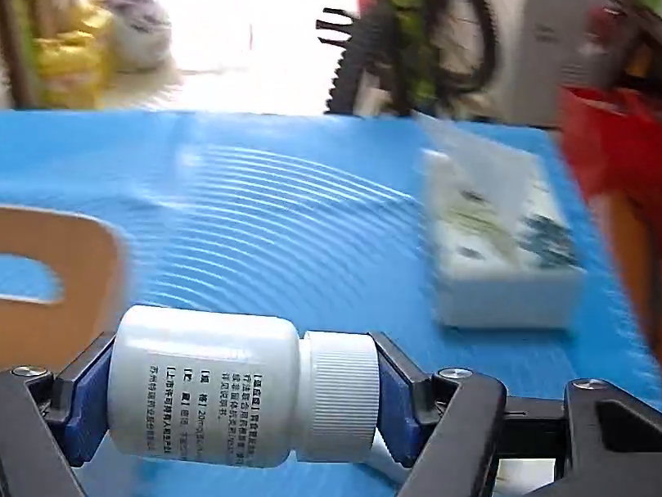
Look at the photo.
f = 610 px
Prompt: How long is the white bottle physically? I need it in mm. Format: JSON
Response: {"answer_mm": 52}

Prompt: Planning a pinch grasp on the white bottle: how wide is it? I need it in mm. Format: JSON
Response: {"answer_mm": 30}

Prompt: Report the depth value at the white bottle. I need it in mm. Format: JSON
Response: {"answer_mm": 111}

